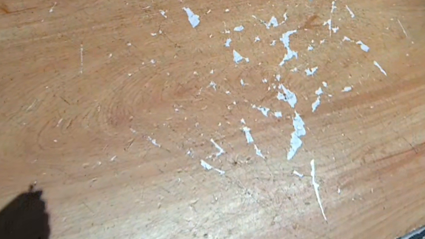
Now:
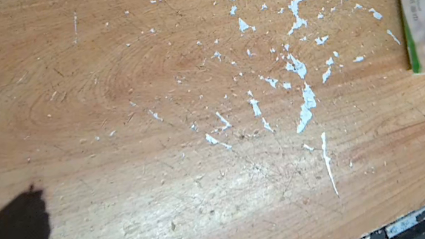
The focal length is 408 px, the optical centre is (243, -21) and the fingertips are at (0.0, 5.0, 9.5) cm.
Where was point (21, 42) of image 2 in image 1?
[31, 72]
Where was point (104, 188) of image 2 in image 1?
[104, 211]
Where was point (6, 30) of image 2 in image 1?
[19, 60]
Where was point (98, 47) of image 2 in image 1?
[102, 77]
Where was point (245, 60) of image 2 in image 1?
[238, 89]
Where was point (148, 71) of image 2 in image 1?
[148, 100]
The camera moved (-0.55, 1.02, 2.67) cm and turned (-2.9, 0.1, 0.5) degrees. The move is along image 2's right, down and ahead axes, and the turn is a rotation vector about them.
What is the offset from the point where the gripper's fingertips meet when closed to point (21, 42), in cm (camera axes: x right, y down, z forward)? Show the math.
Same point in image 1: (31, 72)
Lens distortion: small
With the camera's turn undone = (31, 72) rotated by (2.9, -0.1, -0.5) degrees = (33, 52)
Shift in x = 33 - 21 = 12 px
Pixels from centre = 33 - 243 = -210 px
Depth = (focal length * move right - pixels from centre * move ahead) / shift = (408 * (-0.55) - (-210) * 2.67) / 12 = (-224.4 - (-560.7)) / 12 = 336.3 / 12 = 28.0 cm
Right of the camera ~ -15.2 cm
Down from the camera ~ 4.1 cm
Offset = (right, down, depth) - fingertips = (-15.2, 4.1, 28.0) - (0.0, 5.0, 9.5) = (-15.2, -0.9, 18.5) cm
Between the fingers? no
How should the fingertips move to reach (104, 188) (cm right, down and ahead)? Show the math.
Same point in image 1: (104, 211)
Lens distortion: small
With the camera's turn undone = (104, 211) rotated by (2.9, -0.1, -0.5) degrees = (109, 186)
Shift in x = 109 - 104 = 5 px, too small to triangulate
Depth by eye ~ 28.4 cm
Right of the camera ~ -9.7 cm
Down from the camera ~ 13.7 cm
Offset = (right, down, depth) - fingertips = (-9.7, 13.7, 28.4) - (0.0, 5.0, 9.5) = (-9.7, 8.7, 18.9) cm
Between the fingers? no
